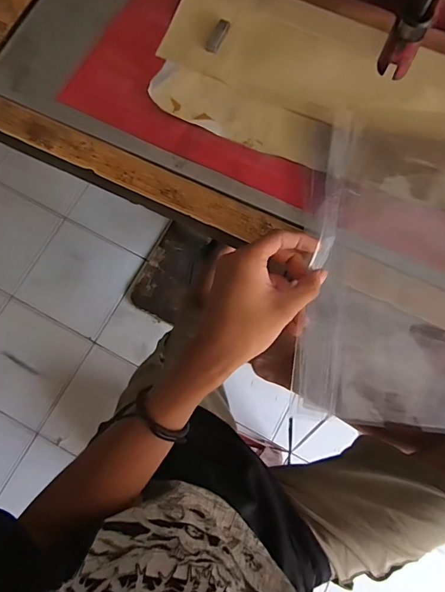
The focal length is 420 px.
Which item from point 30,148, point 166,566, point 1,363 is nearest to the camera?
point 166,566

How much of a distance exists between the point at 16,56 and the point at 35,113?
0.231ft

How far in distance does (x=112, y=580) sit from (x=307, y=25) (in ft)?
1.73

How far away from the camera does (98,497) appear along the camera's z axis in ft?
1.16

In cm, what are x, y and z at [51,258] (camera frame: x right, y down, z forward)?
(-53.8, -11.7, 132.6)

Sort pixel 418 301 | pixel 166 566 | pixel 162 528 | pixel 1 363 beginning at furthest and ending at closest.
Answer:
pixel 1 363, pixel 418 301, pixel 162 528, pixel 166 566

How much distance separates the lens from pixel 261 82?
431mm

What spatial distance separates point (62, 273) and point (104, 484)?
106.1cm

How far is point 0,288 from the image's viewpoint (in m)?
1.31

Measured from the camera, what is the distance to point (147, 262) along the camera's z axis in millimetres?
1274

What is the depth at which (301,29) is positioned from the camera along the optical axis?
0.45m

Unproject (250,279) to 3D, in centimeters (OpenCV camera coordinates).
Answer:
(2.2, -1.3, 32.4)

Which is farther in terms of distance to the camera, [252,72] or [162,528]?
[252,72]

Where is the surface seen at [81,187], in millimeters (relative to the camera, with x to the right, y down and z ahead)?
(-443, -342, 1335)

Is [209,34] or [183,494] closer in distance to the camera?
[183,494]

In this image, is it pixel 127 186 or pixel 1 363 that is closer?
pixel 127 186

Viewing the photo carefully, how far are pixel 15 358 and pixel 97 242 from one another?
43.2 cm

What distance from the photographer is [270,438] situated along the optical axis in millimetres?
1159

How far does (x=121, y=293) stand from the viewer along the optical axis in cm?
127.1

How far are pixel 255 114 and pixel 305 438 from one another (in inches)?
31.66

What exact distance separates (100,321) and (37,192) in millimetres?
483

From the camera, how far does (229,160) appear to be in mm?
409

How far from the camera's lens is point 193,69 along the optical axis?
0.43m
